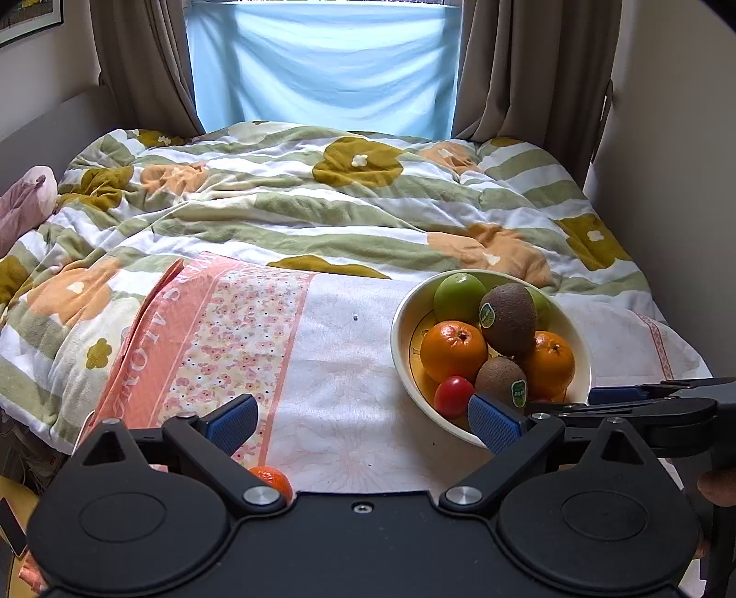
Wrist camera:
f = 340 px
the spot at pixel x=319, y=175 camera depth:
89.2 cm
farther-by the spot at pixel x=390, y=43 vs the spot at pixel x=376, y=331:
72.1 cm
camera depth of the spot at pixel x=514, y=367:
24.7 cm
